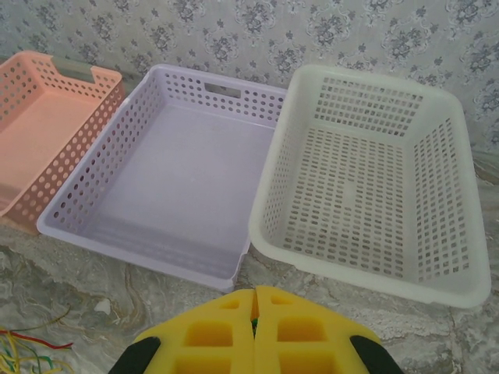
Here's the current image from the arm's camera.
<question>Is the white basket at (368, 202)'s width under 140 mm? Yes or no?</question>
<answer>no</answer>
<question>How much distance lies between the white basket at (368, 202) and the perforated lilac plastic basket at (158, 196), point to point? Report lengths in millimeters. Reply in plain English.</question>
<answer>Around 332 mm, point to point.</answer>
